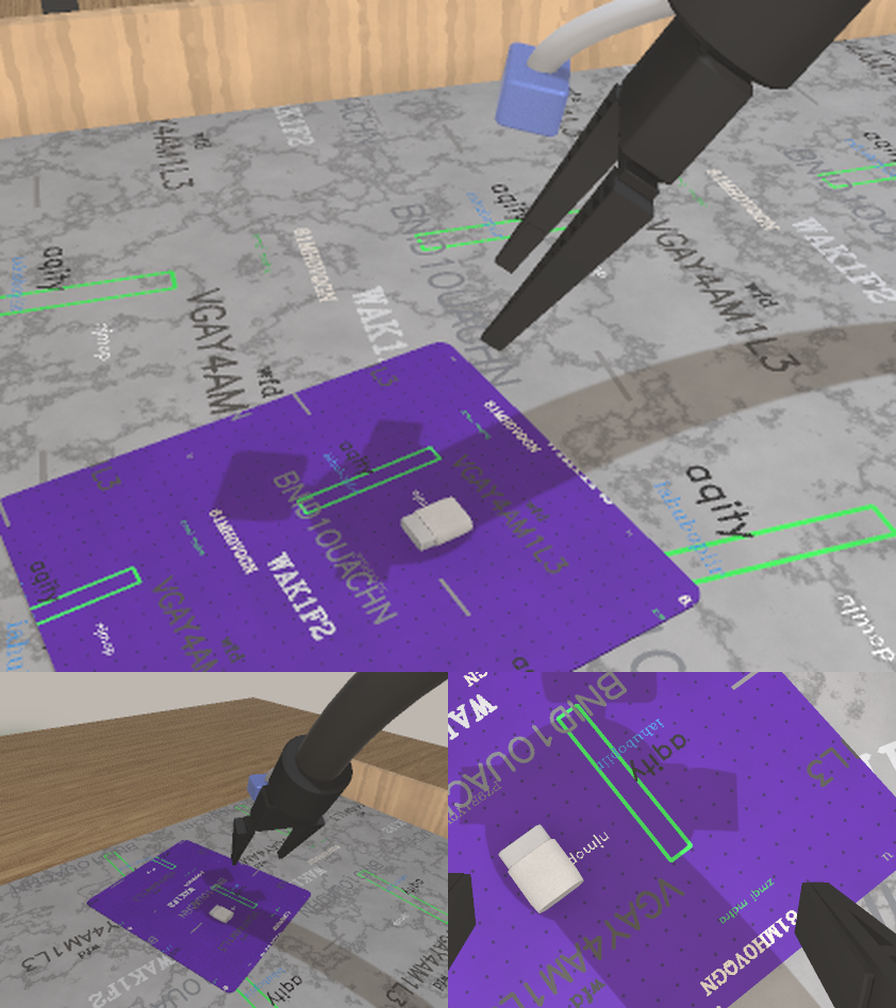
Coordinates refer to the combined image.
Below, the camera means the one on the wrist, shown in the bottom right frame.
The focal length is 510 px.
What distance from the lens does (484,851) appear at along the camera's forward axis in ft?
0.780

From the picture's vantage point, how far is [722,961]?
234 millimetres

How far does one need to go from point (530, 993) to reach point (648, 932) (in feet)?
0.197

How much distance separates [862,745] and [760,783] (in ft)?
0.181

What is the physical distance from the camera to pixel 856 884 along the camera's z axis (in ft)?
0.807

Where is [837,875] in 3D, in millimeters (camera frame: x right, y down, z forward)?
(76, 17, 246)

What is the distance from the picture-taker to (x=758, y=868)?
0.802ft

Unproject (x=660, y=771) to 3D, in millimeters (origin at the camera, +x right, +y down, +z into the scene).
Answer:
(-6, -33, 252)

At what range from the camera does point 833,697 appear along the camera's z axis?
268mm

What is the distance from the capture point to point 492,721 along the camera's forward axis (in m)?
0.252

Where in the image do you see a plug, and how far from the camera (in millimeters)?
[540, 868], 227 millimeters

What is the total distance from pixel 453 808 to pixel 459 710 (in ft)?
0.167

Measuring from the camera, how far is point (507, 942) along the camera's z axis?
23.0 centimetres

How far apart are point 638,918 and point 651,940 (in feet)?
0.038

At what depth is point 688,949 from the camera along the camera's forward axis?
0.234 meters
